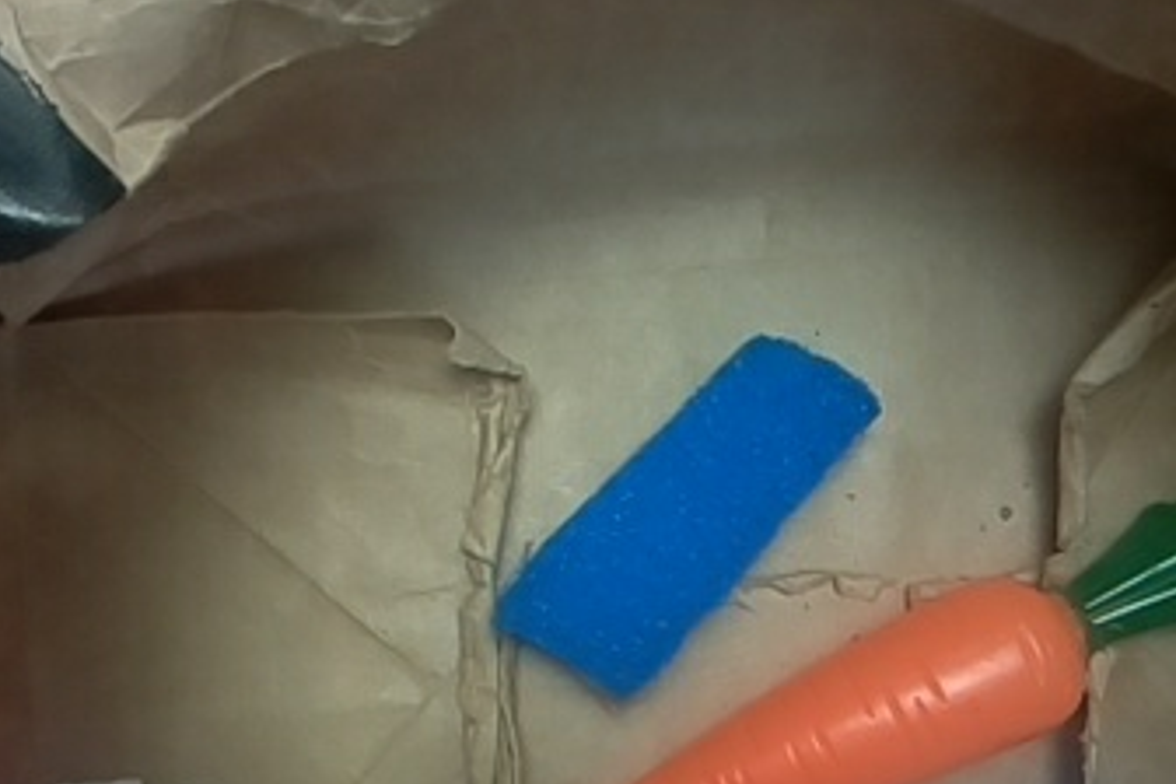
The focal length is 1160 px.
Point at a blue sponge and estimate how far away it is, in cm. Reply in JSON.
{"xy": [687, 519], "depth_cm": 19.3}
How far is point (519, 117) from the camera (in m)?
0.20
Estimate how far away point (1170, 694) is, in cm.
20.8
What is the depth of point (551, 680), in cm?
21.2
